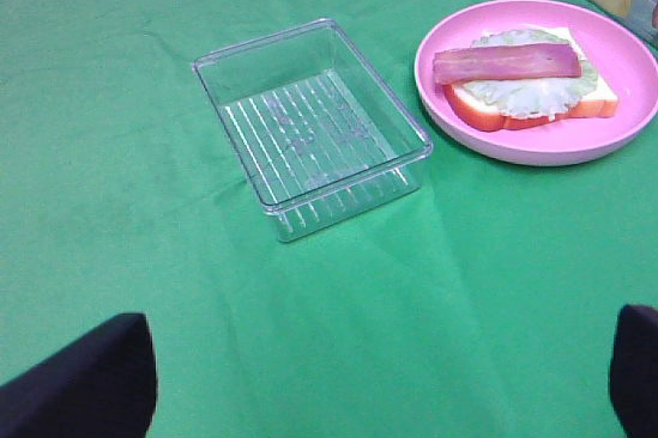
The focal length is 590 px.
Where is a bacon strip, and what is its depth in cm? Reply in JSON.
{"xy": [531, 60], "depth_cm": 51.7}
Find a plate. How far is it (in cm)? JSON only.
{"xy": [563, 143], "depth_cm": 49.4}
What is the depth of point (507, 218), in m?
0.45
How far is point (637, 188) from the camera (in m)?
0.47
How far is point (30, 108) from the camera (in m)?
0.55
